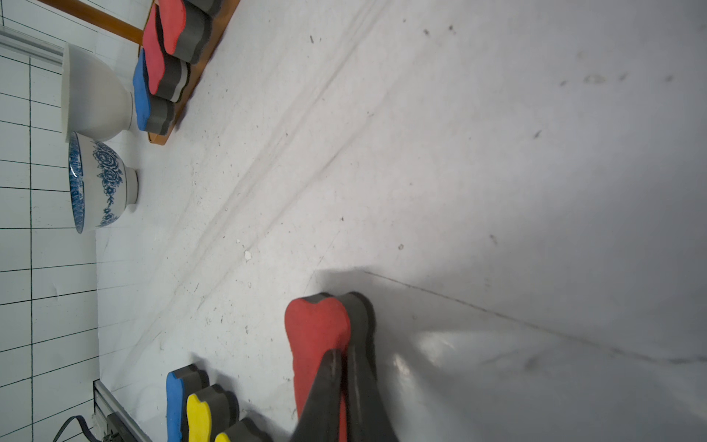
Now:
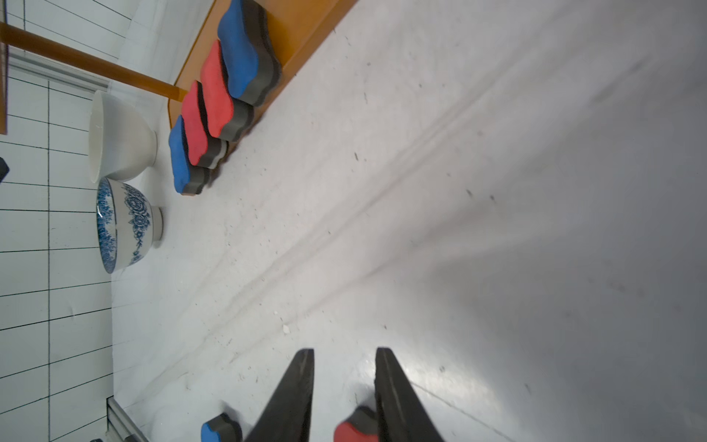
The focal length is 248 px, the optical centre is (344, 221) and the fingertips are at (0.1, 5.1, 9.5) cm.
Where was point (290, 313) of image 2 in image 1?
[251, 236]
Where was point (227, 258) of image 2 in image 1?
[193, 198]
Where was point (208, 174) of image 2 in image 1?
[172, 110]
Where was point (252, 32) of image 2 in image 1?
out of view
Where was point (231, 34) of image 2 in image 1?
out of view
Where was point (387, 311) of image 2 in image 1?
[344, 200]
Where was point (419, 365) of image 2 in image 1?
[377, 251]
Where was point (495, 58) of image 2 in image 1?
out of view
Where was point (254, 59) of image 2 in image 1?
out of view
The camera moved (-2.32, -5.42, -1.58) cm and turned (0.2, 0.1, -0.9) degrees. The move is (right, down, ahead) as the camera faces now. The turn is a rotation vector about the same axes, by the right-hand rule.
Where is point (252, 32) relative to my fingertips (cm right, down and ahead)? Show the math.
In image 1: out of view, so can't triangulate
Depth by eye ≈ 17.8 cm
Right of the camera ≈ -6.6 cm
Down from the camera ≈ -12.7 cm
From the fingertips = (right, down, depth) − fingertips = (-6.6, -12.7, 17.8) − (0.1, 5.1, 9.5) = (-6.7, -17.8, 8.3) cm
Between the fingers? no
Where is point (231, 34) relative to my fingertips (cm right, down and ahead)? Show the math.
In image 1: out of view, so can't triangulate
Depth by eye ≈ 18.2 cm
Right of the camera ≈ -8.3 cm
Down from the camera ≈ -12.8 cm
From the fingertips = (right, down, depth) − fingertips = (-8.3, -12.8, 18.2) − (0.1, 5.1, 9.5) = (-8.4, -17.9, 8.7) cm
Between the fingers? no
